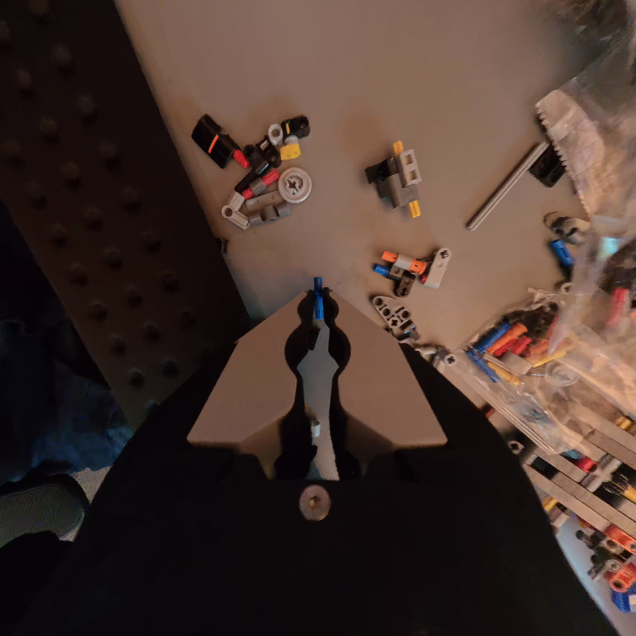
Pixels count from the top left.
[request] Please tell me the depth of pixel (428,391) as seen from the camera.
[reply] Approx. 77 mm
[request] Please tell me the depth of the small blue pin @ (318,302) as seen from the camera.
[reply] Approx. 127 mm
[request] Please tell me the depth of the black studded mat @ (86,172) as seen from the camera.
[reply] Approx. 136 mm
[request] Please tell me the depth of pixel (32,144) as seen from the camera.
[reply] Approx. 135 mm
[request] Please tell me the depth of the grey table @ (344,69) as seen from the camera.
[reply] Approx. 143 mm
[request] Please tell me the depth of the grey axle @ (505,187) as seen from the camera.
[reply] Approx. 147 mm
